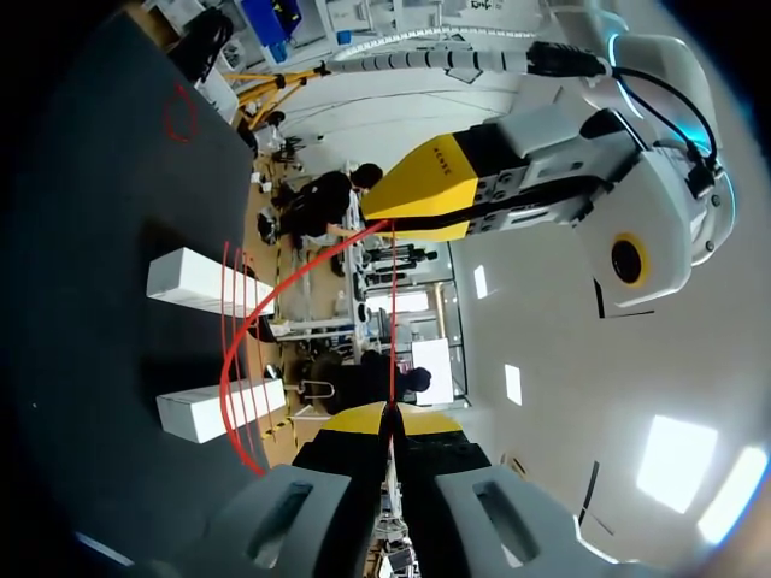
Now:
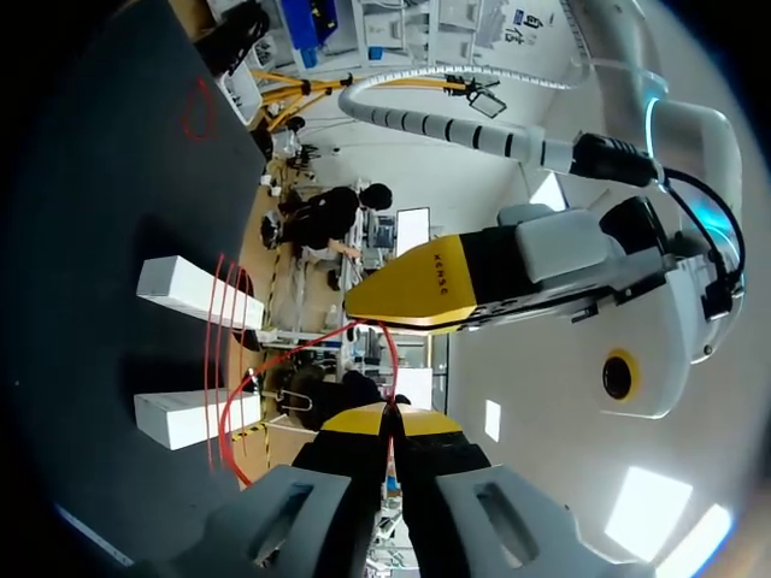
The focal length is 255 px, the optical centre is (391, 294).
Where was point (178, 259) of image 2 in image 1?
[185, 251]
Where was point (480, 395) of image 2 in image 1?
[497, 361]
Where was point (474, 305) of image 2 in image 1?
[475, 178]
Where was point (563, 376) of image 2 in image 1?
[577, 330]
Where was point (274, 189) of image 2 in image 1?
[264, 185]
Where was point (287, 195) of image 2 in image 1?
[278, 189]
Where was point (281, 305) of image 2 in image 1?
[289, 297]
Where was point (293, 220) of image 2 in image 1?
[288, 212]
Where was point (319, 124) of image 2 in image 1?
[299, 115]
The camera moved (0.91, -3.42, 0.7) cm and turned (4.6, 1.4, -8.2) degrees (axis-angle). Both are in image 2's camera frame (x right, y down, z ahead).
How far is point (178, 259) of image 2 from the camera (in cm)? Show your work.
Same point in image 1: (185, 251)
Lens distortion: too large to triangulate
Estimated depth ≈ 26.5 cm
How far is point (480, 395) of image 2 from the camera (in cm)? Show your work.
Same point in image 1: (497, 361)
Lens distortion: too large to triangulate
Estimated depth ≈ 404.2 cm
